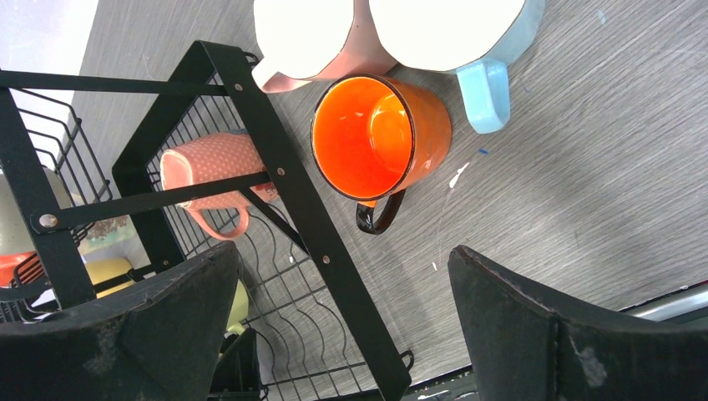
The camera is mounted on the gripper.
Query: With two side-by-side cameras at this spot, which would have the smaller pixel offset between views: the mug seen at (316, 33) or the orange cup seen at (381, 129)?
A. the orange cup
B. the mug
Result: A
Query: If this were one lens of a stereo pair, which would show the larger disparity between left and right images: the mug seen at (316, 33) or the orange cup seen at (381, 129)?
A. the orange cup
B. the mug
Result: B
